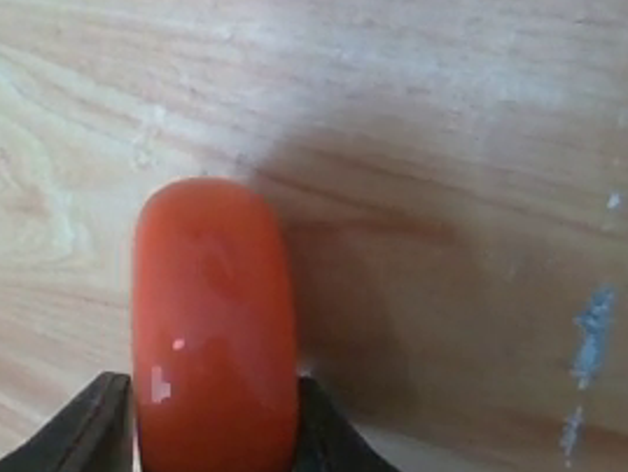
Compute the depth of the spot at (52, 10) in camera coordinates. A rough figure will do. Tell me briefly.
Estimated at 154 millimeters.
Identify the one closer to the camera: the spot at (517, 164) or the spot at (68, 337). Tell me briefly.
The spot at (517, 164), it seems.
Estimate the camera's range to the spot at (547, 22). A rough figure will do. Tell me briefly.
It's about 109 millimeters away.
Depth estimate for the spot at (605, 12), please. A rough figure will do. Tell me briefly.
105 millimeters.
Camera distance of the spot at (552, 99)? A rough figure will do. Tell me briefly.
The spot at (552, 99) sits about 111 millimeters away.
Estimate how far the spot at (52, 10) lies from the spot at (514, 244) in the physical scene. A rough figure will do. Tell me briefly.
roughly 88 millimeters
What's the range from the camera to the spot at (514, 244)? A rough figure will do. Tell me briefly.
About 120 millimeters.
